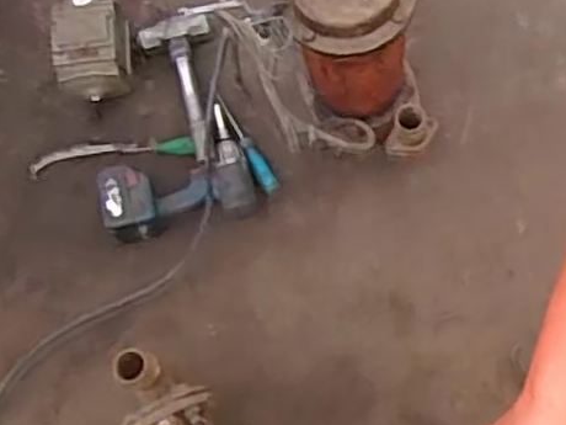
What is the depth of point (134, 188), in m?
1.294
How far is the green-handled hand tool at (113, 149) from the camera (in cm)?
139.4
